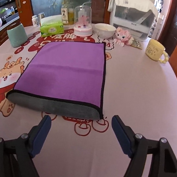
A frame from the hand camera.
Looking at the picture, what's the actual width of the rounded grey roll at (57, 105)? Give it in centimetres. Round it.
3
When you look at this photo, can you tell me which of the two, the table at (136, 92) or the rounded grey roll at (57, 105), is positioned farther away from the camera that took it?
table
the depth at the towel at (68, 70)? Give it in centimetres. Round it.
32
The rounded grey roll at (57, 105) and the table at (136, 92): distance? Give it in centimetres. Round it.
24
